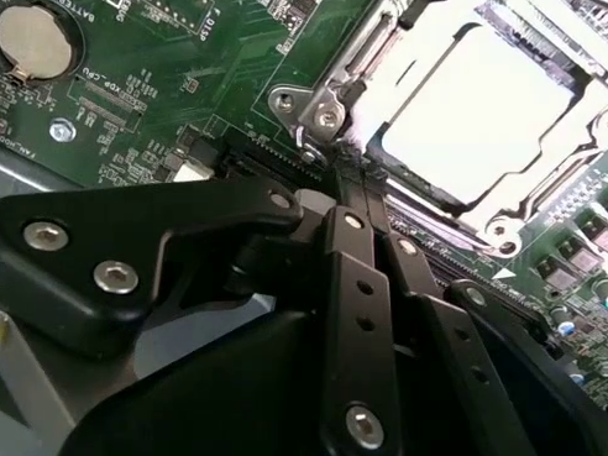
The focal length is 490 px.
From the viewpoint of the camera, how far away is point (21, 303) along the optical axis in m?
0.069

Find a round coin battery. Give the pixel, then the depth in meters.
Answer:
(30, 40), 0.131 meters

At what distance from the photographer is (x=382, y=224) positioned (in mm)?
127

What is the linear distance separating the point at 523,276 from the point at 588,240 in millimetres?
25

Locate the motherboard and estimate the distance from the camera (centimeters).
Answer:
(213, 62), 14.0 centimeters

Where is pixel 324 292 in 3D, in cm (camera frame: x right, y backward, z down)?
(0.4, -9.1, 1.2)

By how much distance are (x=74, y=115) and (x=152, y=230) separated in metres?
0.086

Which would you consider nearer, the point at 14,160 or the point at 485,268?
the point at 14,160

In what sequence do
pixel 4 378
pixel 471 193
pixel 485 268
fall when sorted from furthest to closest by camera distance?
pixel 485 268 > pixel 471 193 > pixel 4 378

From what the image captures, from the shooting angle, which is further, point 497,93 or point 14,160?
point 14,160

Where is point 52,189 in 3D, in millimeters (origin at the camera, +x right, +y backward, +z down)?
(-81, -159, -12)

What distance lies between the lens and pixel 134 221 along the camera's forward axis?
3.30 inches

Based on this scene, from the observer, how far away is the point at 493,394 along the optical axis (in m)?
0.080

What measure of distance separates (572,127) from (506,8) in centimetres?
4.1

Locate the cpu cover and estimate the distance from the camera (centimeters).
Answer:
(435, 1), 12.4 centimeters

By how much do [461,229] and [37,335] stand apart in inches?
5.28

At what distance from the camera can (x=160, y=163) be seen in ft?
0.517

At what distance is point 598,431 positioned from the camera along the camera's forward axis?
85 mm

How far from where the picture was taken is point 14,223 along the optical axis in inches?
2.84

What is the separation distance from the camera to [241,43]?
137mm
